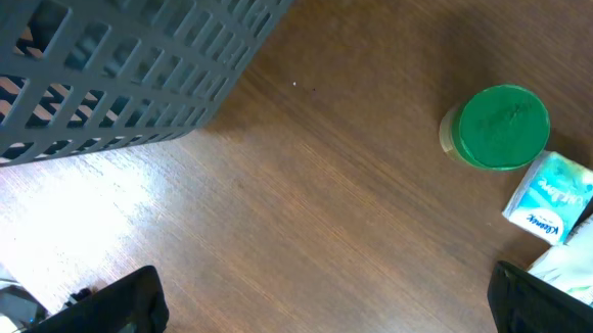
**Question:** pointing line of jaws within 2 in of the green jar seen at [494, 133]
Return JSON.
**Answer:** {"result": false}

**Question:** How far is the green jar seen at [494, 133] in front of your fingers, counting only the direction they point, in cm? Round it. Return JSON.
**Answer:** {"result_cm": 17}

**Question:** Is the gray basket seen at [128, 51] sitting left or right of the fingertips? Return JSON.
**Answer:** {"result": "left"}

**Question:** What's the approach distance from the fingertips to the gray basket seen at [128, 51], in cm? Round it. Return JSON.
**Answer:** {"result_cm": 12}

